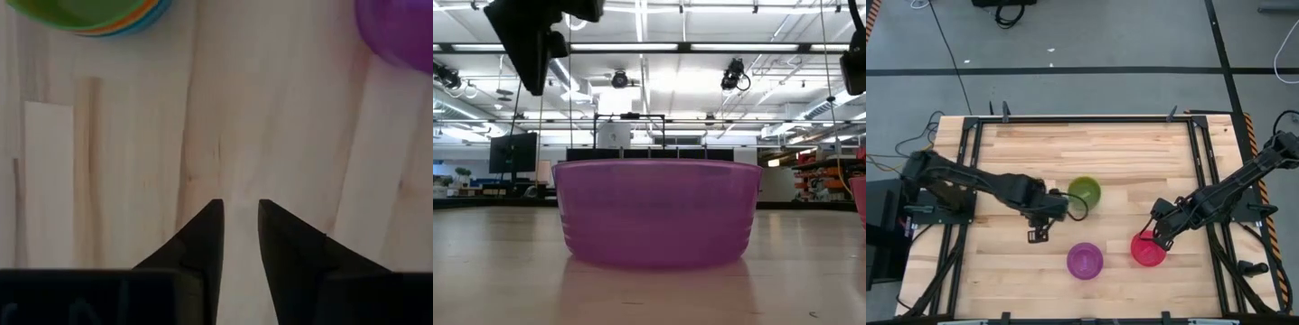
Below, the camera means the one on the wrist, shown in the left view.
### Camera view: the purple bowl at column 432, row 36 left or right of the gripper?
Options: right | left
right

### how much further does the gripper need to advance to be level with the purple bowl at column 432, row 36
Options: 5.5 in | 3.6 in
5.5 in

